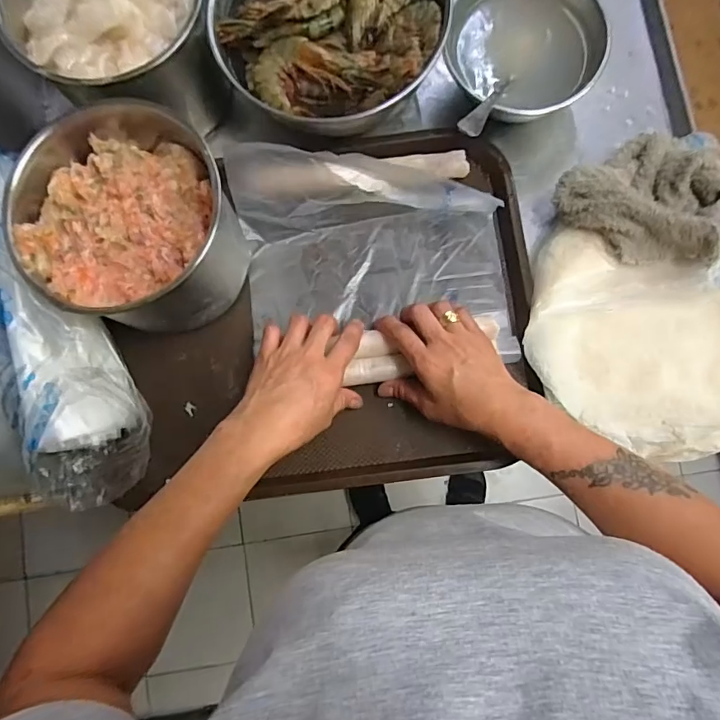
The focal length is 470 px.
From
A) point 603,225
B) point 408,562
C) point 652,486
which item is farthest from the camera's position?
point 603,225

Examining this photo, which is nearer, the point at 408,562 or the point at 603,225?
the point at 408,562

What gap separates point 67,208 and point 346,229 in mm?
246

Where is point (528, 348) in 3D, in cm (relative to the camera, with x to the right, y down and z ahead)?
(15.6, -1.0, 42.7)

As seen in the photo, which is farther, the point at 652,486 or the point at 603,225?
the point at 603,225

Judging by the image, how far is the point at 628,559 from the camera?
21.8 cm

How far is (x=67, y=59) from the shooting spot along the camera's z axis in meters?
0.444

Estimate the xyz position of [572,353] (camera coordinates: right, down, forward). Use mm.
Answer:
(198, -5, 428)

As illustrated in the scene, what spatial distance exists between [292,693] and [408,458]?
0.267m

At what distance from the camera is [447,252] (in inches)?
19.10

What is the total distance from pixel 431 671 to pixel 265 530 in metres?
1.218

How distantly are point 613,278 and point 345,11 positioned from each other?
1.186ft

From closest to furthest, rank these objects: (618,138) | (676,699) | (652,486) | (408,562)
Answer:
(676,699) < (408,562) < (652,486) < (618,138)

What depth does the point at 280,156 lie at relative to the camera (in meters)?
0.439

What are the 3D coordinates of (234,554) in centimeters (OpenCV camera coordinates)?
(-34.8, 54.4, 127.4)

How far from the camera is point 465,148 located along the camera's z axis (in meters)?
0.505

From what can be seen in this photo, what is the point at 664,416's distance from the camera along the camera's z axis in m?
0.412

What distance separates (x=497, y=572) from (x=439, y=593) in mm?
31

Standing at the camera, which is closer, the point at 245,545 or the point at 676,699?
the point at 676,699

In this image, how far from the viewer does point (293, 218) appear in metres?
0.481

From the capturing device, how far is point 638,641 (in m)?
0.188

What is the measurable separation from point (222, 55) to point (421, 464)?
0.422 metres

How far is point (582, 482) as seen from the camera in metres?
0.340
